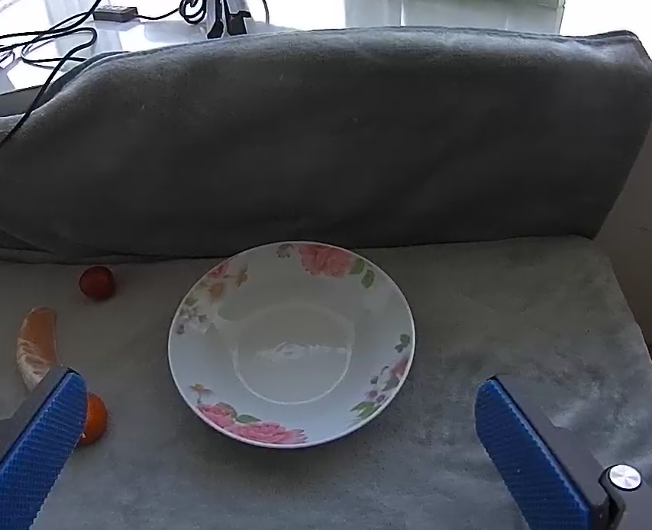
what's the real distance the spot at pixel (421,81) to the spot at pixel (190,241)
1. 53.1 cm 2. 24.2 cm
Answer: 2
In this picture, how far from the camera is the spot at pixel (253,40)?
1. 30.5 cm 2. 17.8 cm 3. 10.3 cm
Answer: 1
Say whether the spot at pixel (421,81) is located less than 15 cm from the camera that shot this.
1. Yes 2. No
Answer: 2
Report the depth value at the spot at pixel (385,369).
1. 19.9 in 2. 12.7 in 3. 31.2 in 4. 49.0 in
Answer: 2
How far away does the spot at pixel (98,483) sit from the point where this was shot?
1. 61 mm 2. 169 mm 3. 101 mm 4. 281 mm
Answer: 4
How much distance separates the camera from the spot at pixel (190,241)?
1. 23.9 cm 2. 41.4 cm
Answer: 2
